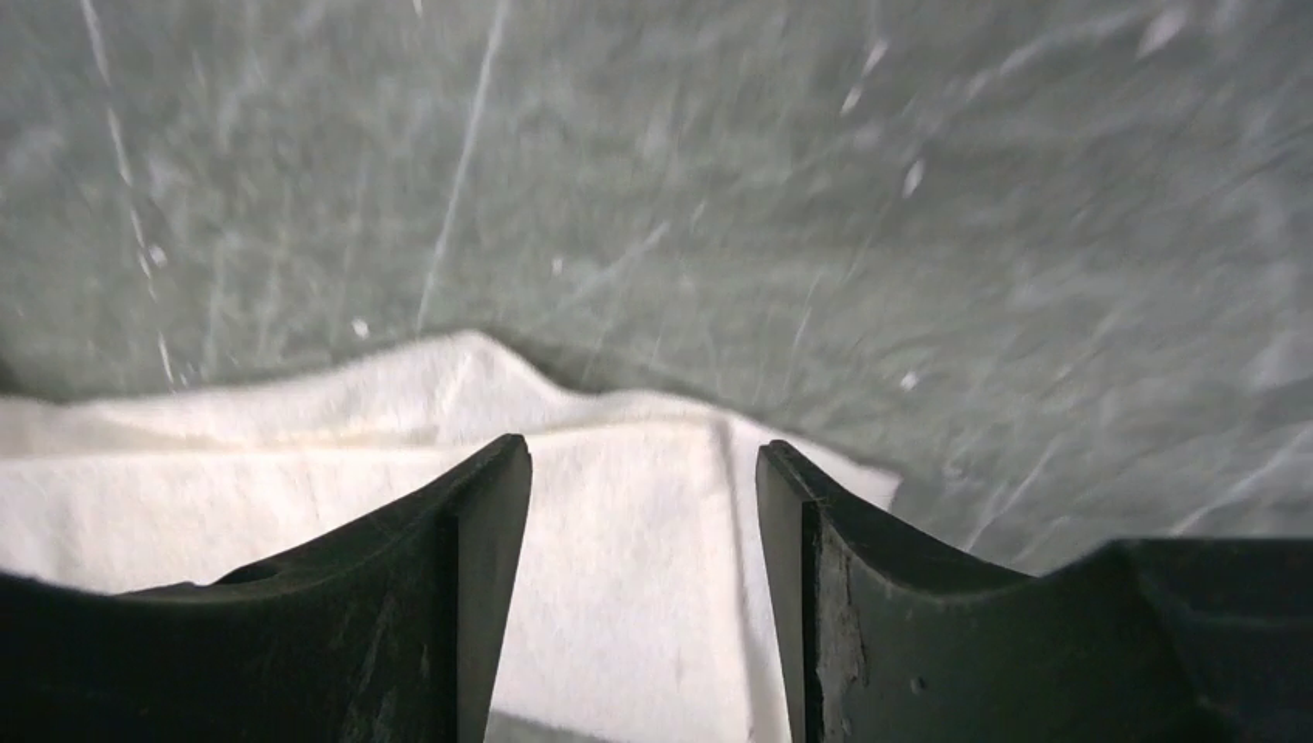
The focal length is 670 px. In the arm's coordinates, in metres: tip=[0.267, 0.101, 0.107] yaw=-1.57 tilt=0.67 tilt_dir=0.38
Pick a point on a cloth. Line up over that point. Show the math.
Cloth: pixel (161, 488)
Going straight down, the gripper lands at: (734, 351)
Offset right in the image ≈ -0.275 m
Offset up in the image ≈ -0.083 m
Image right, in the arm's axes = (cos(yaw), sin(yaw)) = (cos(-1.57), sin(-1.57)) = (0.001, -1.000)
Image up, in the arm's axes = (-sin(yaw), cos(yaw)) = (1.000, 0.001)
Move = offset right × image right + offset up × image up = -0.275 × (0.001, -1.000) + (-0.083) × (1.000, 0.001) = (-0.083, 0.275) m
Target = tip + move = (0.267, 0.101) + (-0.083, 0.275) = (0.184, 0.376) m
Length of the move = √((-0.083)² + 0.275²) = 0.287 m
Lined up to begin with (within 0.02 m)? 0.287 ≥ 0.02, so no
